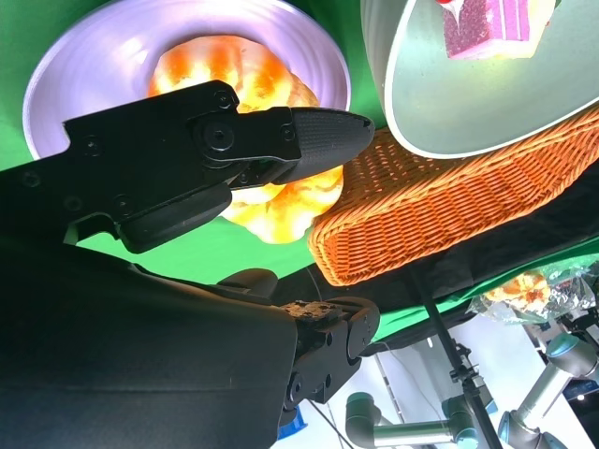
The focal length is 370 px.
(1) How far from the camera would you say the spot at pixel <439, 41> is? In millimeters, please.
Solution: It's about 223mm away.
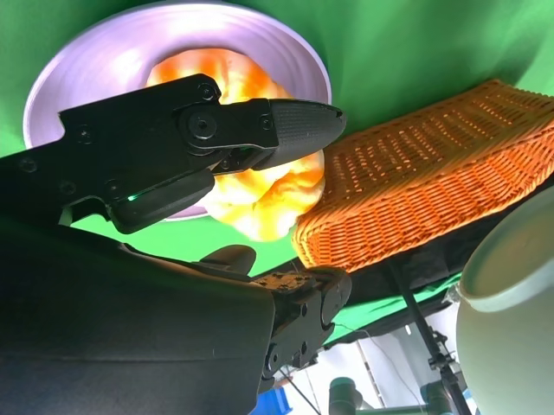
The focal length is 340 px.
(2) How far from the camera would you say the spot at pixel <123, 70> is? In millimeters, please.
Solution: It's about 186mm away.
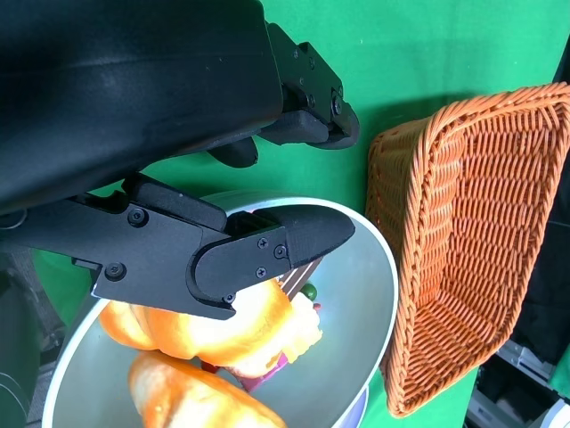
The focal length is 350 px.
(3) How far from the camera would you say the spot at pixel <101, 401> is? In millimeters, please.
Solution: It's about 194mm away.
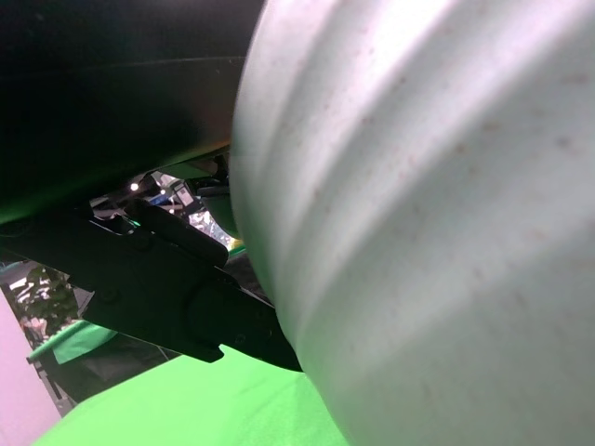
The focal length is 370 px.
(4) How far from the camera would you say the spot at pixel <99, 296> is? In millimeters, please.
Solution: It's about 68mm away.
